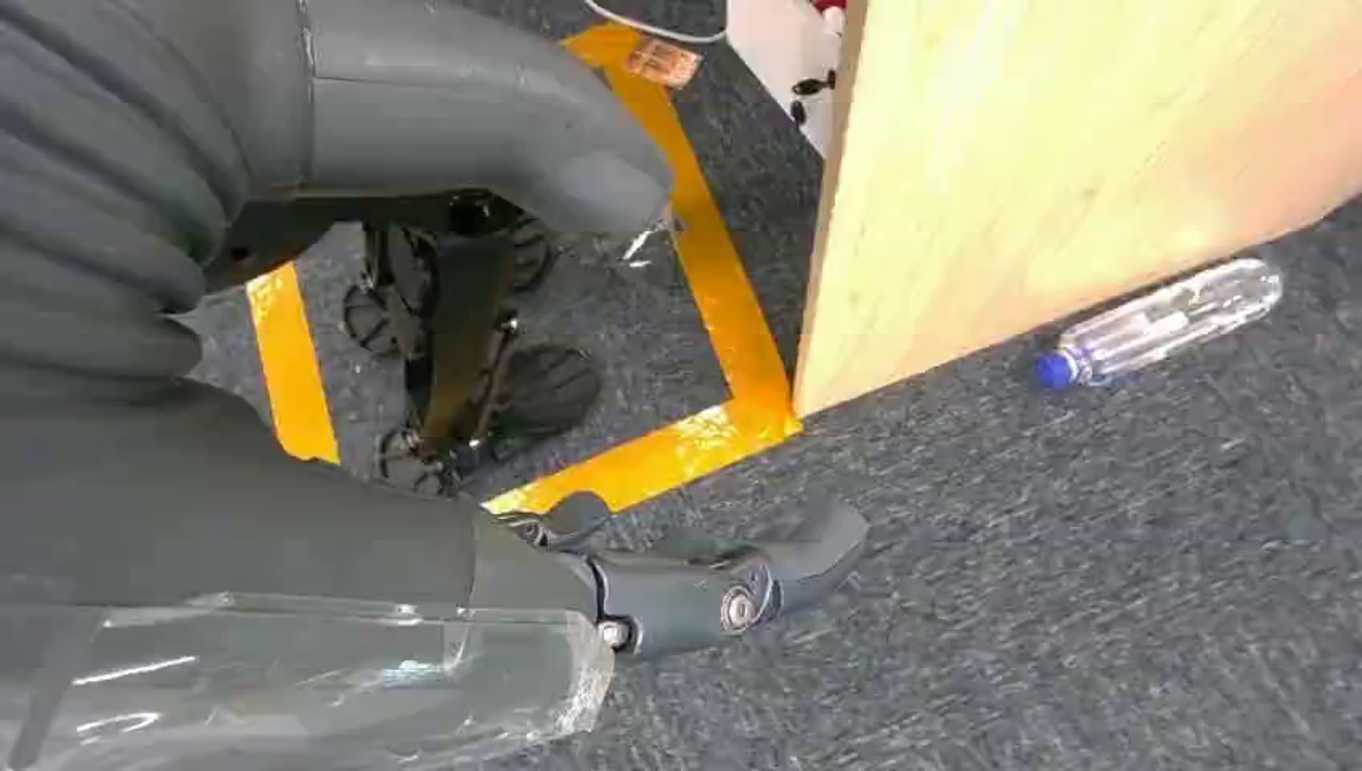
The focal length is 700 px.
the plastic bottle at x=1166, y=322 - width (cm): 6.2
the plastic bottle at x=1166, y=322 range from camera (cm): 68.4
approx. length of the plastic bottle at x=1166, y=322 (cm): 26.9
